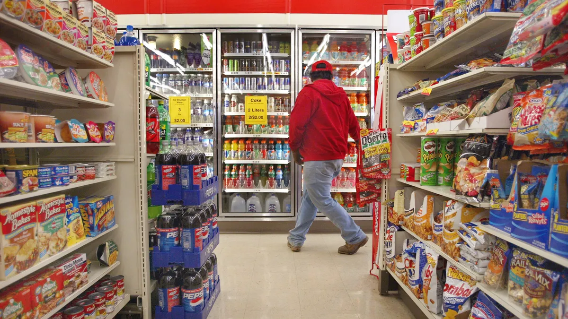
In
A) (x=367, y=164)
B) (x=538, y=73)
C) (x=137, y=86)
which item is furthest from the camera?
(x=367, y=164)

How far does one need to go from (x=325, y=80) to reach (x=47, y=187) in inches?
98.3

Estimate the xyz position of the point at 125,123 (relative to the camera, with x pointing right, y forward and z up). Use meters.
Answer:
(-1.01, 2.16, 0.23)

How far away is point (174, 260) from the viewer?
2150 mm

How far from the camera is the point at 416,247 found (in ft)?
7.30

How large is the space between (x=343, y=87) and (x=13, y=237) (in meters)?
3.77

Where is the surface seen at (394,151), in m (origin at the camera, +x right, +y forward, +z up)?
(0.86, 2.63, 0.06)

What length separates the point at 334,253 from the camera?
366cm

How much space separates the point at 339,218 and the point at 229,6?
299 cm

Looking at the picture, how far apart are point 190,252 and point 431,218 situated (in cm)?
153

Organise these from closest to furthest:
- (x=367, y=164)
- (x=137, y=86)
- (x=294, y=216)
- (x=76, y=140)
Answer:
1. (x=76, y=140)
2. (x=137, y=86)
3. (x=367, y=164)
4. (x=294, y=216)

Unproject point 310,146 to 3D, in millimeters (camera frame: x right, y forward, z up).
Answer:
(260, 3295, 129)

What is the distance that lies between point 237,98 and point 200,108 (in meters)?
0.54

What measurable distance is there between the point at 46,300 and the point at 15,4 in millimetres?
1276

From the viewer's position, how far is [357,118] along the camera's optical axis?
15.4ft

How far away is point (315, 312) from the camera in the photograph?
7.92 ft

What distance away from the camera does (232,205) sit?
4.60 meters

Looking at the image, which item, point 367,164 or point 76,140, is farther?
point 367,164

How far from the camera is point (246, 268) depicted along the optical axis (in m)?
3.21

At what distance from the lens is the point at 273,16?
4371mm

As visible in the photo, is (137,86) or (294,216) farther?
(294,216)

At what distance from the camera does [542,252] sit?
1.15 metres

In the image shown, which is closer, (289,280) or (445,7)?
(445,7)
